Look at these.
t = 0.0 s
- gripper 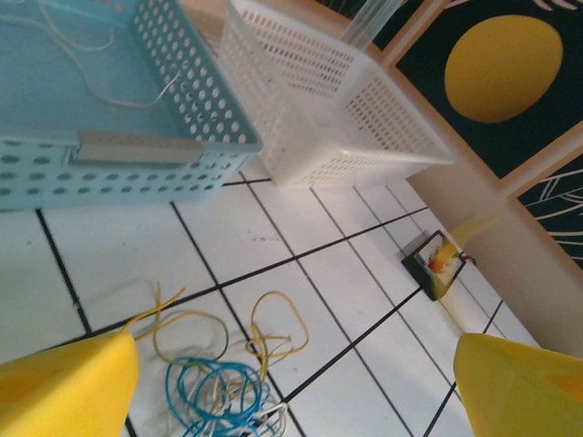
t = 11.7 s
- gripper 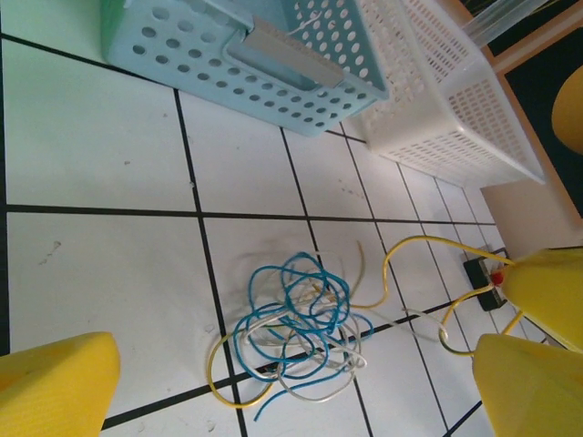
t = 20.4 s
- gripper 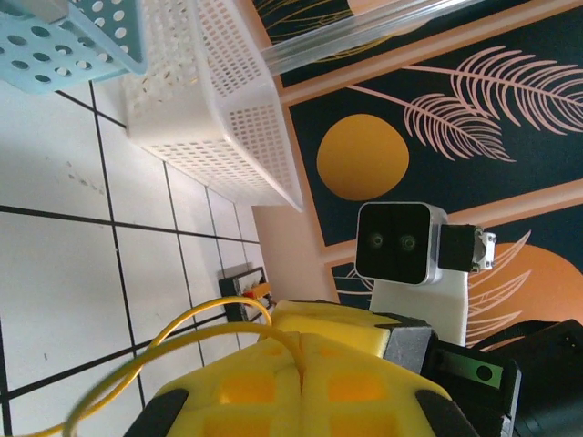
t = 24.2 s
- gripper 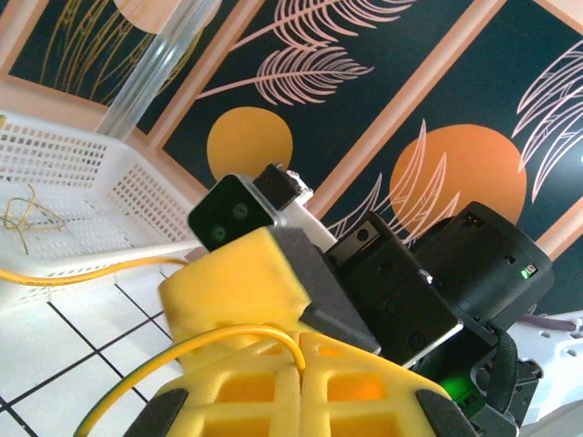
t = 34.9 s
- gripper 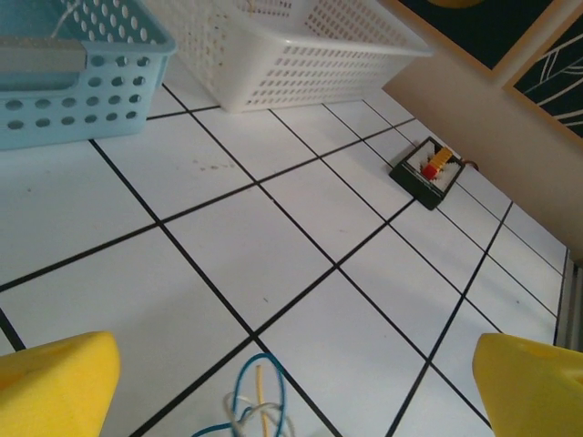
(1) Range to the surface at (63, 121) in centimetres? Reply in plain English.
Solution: The camera is 23.8 cm from the surface at (63, 121).
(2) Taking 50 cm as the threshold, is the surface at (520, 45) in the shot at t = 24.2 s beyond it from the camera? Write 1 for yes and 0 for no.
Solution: 1
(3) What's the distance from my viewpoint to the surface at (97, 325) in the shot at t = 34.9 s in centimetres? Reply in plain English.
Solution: Approximately 19.0 cm.
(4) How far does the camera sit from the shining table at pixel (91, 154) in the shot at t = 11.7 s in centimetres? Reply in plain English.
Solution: Roughly 19.6 cm from the viewpoint.
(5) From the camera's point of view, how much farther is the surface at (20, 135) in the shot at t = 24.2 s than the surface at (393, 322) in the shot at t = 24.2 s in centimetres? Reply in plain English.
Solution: The gap is 32.9 cm.
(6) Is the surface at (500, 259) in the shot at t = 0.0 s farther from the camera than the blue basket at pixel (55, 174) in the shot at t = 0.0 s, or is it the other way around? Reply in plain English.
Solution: The surface at (500, 259) in the shot at t = 0.0 s is further away.
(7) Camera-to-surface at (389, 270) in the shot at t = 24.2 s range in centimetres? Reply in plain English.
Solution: Close to 15.1 cm.
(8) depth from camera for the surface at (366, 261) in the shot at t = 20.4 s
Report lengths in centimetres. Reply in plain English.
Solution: About 19.7 cm.
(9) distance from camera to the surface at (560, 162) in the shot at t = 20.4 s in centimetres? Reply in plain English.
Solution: Estimated at 63.7 cm.
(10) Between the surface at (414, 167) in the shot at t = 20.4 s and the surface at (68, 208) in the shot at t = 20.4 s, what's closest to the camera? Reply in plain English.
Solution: The surface at (68, 208) in the shot at t = 20.4 s is in front.
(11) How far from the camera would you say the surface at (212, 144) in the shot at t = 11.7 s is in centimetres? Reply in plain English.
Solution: I'd estimate 26.0 cm.
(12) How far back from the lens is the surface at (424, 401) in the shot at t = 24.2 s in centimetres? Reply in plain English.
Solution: About 6.1 cm from the camera.
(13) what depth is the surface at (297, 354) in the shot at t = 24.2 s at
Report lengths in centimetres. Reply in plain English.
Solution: It's about 7.5 cm away.
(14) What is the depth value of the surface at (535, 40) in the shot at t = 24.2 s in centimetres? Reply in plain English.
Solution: About 58.7 cm from the camera.
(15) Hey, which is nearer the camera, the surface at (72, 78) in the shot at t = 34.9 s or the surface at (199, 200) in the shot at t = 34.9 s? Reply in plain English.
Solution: The surface at (72, 78) in the shot at t = 34.9 s, I think.
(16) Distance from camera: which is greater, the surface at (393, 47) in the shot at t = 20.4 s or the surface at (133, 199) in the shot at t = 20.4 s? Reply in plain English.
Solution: The surface at (393, 47) in the shot at t = 20.4 s, by depth.
